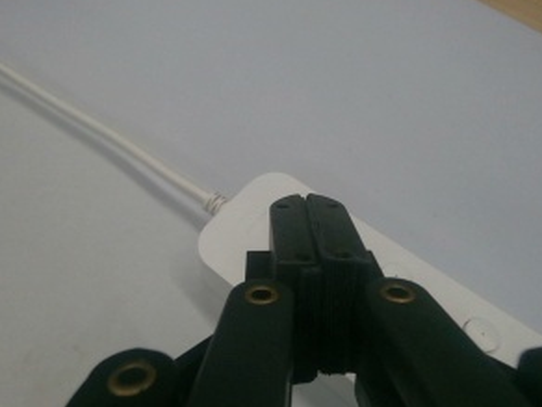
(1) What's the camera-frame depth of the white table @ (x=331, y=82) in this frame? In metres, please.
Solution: Its depth is about 0.300 metres.
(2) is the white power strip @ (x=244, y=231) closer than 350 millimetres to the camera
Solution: yes
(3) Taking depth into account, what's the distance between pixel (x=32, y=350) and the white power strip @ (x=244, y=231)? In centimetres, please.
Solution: It comes to 11.9 centimetres.
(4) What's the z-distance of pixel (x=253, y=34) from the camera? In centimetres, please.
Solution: Maybe 33.1 centimetres.
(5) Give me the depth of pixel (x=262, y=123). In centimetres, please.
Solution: Approximately 27.7 centimetres.
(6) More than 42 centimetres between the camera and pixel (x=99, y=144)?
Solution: no
